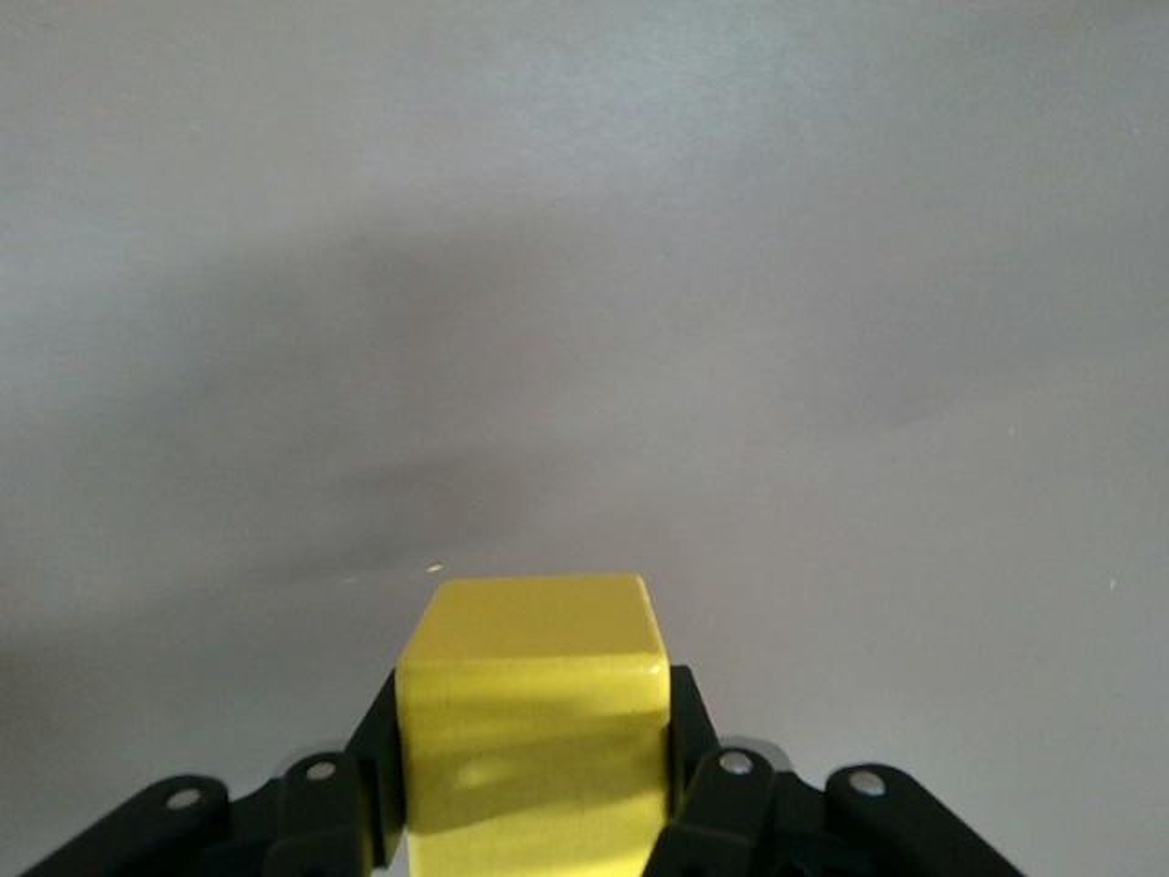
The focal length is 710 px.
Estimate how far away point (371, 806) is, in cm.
12.3
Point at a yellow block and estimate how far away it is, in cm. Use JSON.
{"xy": [534, 680], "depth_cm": 12.7}
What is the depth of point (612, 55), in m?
0.295
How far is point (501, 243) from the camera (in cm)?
31.8
